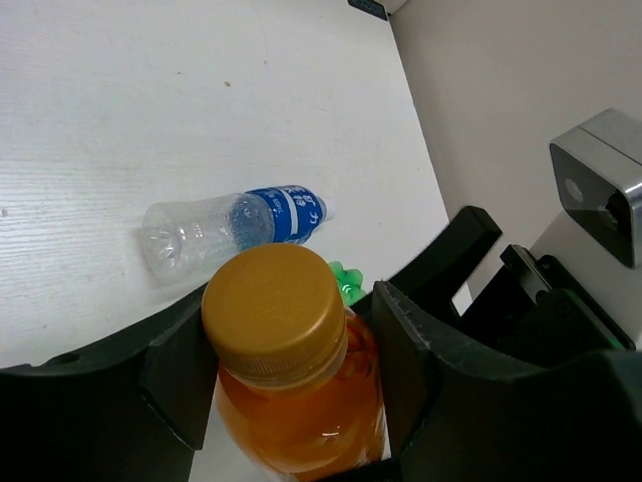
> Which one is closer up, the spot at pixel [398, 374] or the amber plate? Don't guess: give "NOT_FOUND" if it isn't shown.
NOT_FOUND
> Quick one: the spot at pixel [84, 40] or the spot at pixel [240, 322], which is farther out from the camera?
spot at pixel [84, 40]
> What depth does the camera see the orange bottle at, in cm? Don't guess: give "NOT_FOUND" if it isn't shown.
12.5
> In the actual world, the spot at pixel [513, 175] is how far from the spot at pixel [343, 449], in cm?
59.3
